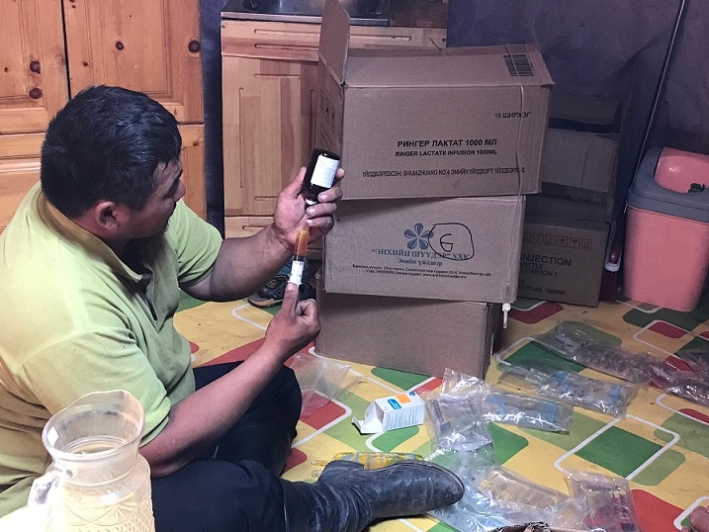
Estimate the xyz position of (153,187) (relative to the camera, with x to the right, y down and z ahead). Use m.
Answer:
(-0.31, -0.12, 1.28)

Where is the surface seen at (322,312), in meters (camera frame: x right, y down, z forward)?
(-0.09, 0.13, 2.34)

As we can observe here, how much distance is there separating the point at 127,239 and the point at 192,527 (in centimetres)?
48

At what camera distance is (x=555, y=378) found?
90.4 inches

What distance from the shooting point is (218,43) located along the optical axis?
117 inches

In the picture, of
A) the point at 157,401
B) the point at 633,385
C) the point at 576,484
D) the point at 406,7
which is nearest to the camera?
the point at 157,401

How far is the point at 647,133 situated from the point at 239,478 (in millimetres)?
2098

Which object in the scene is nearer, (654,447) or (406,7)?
(654,447)

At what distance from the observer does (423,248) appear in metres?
2.11

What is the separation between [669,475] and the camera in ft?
6.38

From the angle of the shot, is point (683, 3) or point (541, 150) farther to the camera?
point (683, 3)

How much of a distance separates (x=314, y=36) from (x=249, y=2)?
0.35 meters

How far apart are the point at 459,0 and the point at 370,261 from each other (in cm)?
135

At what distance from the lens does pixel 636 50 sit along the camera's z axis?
2844mm

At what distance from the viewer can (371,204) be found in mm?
2088

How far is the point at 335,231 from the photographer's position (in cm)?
213

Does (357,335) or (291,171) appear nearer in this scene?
(357,335)

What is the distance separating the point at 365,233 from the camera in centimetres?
212

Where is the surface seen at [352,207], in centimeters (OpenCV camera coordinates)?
(0, -15, 209)

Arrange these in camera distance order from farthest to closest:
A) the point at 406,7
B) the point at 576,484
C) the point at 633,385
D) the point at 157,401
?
the point at 406,7 → the point at 633,385 → the point at 576,484 → the point at 157,401

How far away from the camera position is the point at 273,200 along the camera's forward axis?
2.85 m

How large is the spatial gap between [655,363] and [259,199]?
137 centimetres

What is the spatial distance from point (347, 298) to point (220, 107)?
110 cm
